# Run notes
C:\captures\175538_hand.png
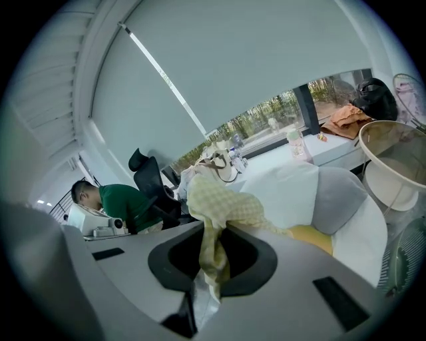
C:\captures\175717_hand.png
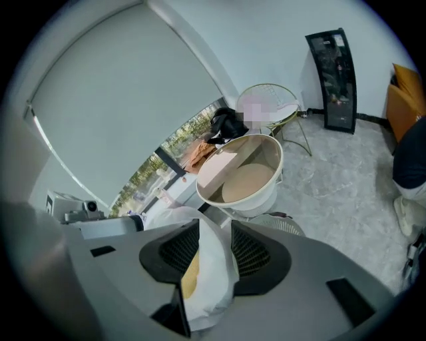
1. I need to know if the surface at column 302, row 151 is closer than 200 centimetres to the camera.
Yes.
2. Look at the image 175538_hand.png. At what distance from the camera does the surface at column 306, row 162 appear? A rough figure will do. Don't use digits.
Forty-four centimetres.
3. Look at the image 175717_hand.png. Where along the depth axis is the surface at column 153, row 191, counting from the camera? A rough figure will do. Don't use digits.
Eighty-four centimetres.
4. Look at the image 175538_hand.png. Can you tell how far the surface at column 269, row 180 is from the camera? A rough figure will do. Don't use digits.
Fifty-five centimetres.
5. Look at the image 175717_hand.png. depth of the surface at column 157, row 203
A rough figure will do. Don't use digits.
One hundred five centimetres.
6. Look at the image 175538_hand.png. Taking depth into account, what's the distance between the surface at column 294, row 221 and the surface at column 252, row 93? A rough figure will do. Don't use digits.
Eighty-four centimetres.
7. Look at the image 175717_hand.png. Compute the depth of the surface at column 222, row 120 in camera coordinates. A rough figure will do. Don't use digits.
Eighty-five centimetres.
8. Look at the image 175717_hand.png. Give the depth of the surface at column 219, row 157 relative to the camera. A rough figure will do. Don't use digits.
Ninety-three centimetres.
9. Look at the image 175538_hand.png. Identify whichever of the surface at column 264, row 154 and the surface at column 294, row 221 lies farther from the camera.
The surface at column 264, row 154.
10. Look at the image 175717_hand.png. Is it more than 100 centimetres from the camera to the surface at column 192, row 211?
No.
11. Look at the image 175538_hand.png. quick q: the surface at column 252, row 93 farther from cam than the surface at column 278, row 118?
No.
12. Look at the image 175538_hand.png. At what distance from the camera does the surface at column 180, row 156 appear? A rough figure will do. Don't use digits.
One hundred one centimetres.
